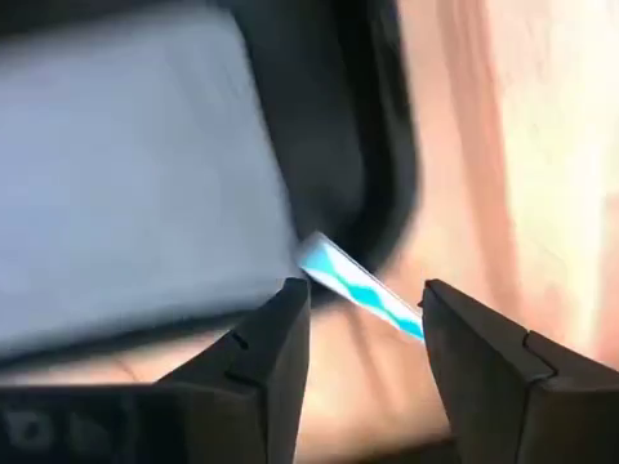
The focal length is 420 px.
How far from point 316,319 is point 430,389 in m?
0.116

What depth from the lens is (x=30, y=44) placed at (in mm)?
173

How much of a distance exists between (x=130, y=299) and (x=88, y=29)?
5.34 inches

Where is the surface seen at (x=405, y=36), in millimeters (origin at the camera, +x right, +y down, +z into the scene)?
(41, -84, 177)

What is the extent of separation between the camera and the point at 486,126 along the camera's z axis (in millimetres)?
198

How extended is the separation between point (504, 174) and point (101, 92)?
0.194m

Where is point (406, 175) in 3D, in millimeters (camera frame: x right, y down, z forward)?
(48, -28, 205)

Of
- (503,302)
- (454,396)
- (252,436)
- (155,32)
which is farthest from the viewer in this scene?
(503,302)

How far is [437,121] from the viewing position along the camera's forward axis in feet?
0.646

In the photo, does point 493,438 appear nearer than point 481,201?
Yes

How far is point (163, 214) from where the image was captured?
0.212 metres

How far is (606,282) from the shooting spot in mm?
246

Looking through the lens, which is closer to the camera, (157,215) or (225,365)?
(225,365)

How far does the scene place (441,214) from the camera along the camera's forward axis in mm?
223

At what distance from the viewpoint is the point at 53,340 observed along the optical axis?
249mm

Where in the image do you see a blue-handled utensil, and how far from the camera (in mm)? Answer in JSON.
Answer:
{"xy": [357, 297], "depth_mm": 234}

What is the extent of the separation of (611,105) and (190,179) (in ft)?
0.671

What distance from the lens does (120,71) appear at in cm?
18.0
